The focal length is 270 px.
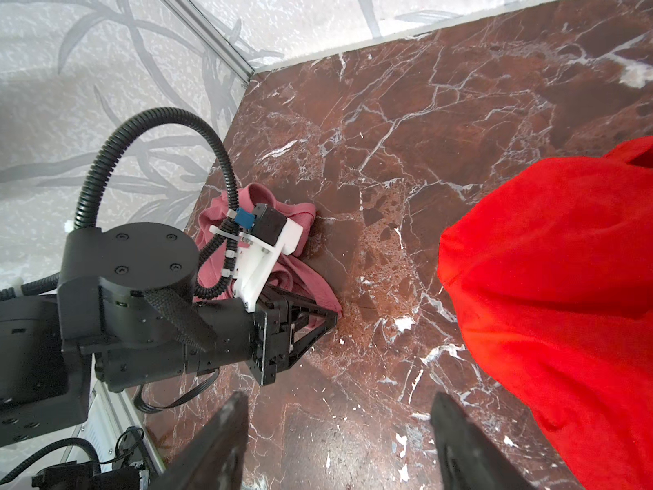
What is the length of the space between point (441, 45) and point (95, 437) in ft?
2.971

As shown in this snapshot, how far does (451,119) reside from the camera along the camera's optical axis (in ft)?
1.069

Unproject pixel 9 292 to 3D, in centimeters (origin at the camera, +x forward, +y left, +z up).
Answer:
(20.2, 22.3, -3.1)

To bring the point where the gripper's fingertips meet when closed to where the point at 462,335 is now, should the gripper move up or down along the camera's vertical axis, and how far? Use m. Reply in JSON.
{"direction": "down", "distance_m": 0.022}

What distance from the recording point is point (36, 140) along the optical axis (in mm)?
509

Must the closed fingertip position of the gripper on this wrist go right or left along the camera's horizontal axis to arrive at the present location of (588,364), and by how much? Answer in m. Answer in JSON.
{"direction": "right", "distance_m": 0.153}

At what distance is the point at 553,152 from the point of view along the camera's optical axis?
0.253m

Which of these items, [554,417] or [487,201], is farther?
[487,201]

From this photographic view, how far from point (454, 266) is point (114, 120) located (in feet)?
2.257

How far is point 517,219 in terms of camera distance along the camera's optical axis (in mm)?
193

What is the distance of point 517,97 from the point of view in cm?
28.8

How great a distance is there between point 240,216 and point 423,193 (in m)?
0.204

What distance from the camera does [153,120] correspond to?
0.598 ft

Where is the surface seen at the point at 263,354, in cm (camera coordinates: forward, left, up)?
(23.7, 5.3, -8.8)

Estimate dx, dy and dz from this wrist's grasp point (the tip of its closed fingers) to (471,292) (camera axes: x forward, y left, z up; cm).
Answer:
(11.1, -10.8, 1.7)

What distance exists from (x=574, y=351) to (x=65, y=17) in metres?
0.816

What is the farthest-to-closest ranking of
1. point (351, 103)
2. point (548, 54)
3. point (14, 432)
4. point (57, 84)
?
point (57, 84) → point (351, 103) → point (548, 54) → point (14, 432)

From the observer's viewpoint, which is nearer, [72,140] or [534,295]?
[534,295]

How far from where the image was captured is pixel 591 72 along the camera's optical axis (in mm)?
254

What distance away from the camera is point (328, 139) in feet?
1.458

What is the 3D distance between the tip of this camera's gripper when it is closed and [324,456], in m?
0.256

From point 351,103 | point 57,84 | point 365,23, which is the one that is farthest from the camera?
point 57,84

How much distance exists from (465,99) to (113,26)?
2.150ft

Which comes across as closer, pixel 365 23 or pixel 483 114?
pixel 483 114

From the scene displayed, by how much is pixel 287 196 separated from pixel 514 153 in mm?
317

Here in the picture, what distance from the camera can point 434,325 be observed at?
0.883ft

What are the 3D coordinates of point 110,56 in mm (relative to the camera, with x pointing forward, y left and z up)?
(551, 416, 342)
